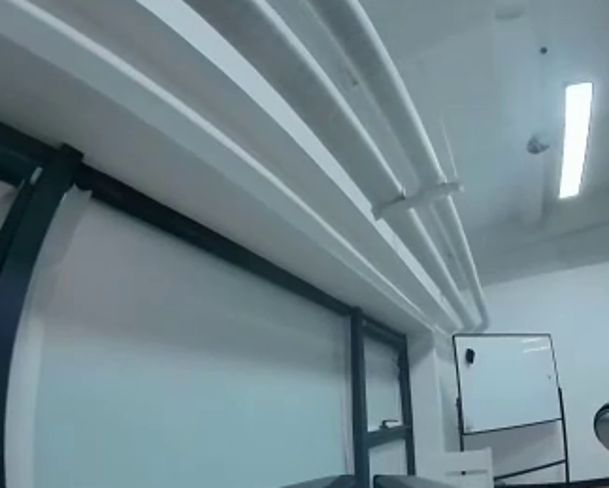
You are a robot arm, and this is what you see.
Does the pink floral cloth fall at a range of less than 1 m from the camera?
not in the image
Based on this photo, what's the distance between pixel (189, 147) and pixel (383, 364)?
1.91 m
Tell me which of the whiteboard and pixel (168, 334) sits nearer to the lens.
pixel (168, 334)
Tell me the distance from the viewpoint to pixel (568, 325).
2.15 m
